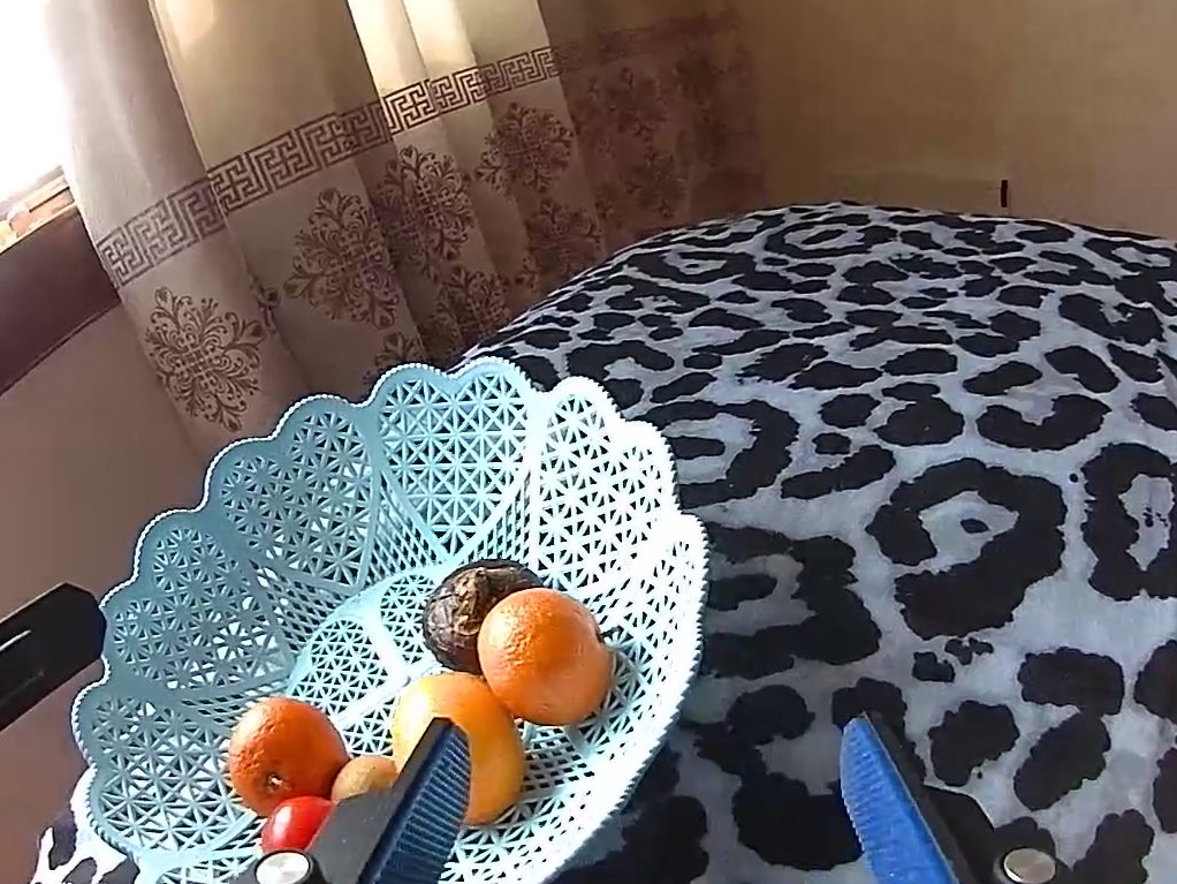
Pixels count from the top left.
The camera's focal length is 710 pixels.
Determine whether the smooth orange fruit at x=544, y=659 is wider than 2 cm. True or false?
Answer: True.
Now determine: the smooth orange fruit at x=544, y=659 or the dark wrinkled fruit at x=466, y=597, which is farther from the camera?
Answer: The dark wrinkled fruit.
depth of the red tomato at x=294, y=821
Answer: 15.9 cm.
